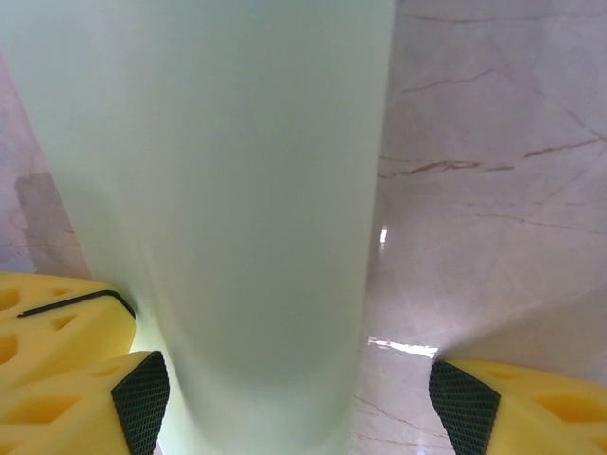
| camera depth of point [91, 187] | 9.3 cm |
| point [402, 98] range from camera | 6.1 cm |
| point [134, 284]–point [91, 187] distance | 3.0 cm |
